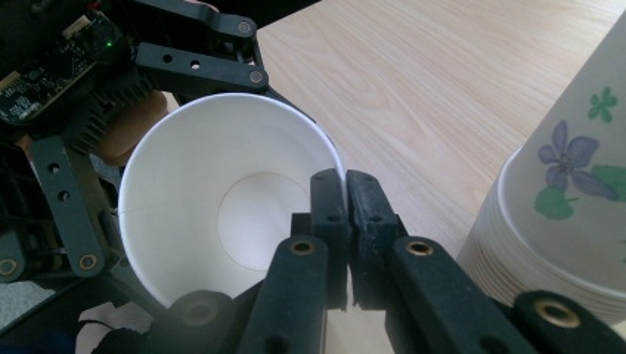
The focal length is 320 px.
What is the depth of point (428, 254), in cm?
6.7
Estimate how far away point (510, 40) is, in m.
0.333
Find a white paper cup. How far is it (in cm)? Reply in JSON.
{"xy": [225, 162], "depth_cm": 11.9}
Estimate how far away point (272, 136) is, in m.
0.106
